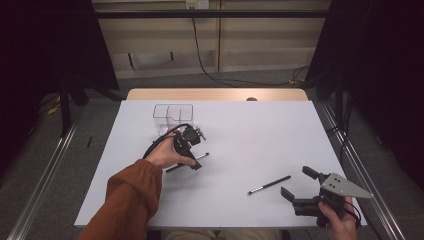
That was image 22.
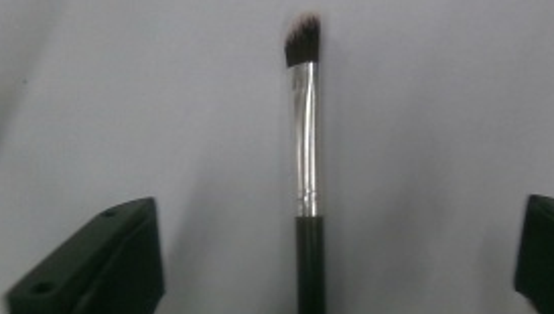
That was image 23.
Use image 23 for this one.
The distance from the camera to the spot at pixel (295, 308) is 4.6 inches.
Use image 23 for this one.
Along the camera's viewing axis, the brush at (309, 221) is 4.6 inches out.
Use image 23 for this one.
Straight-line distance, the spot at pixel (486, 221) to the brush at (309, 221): 1.9 inches.
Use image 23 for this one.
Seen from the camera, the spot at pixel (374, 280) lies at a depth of 4.6 inches.
